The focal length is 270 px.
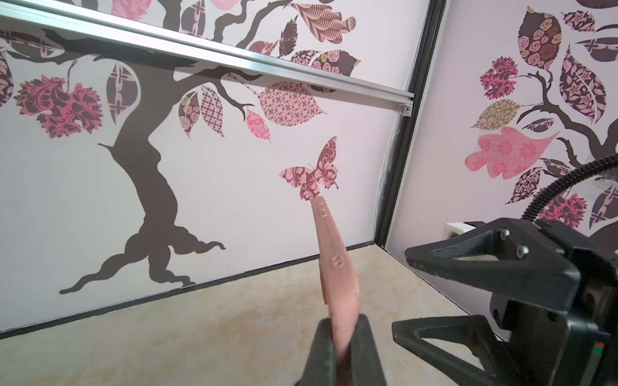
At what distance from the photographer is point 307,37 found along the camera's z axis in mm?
549

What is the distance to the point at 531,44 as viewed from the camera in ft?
1.657

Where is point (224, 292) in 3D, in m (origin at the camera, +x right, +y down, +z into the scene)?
(-0.164, 0.183, 0.562)

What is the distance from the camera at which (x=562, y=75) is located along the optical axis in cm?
46.5

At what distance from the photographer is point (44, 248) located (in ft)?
1.522

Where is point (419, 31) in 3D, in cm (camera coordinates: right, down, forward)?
(30.3, -41.3, 68.3)

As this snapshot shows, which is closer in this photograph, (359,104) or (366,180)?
(359,104)

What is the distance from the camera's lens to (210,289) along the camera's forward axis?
1.851ft

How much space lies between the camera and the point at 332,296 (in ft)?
0.283

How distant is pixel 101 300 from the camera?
1.702 feet

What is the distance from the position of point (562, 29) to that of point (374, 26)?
0.381 m

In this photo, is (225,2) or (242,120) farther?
(242,120)

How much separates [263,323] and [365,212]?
0.456 meters

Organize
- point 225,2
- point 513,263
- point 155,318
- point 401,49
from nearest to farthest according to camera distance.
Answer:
1. point 513,263
2. point 225,2
3. point 155,318
4. point 401,49

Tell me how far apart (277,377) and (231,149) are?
0.386m

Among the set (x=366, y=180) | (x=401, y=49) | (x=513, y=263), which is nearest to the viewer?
(x=513, y=263)

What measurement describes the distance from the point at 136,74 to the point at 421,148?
67.5 centimetres

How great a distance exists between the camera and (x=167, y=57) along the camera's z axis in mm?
452

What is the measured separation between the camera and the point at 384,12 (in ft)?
2.013

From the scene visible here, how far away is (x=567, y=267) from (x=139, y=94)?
0.548m

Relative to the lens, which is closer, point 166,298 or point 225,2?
point 225,2

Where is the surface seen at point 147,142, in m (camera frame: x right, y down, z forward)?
(-0.271, -0.082, 0.485)

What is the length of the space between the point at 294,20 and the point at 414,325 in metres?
0.542
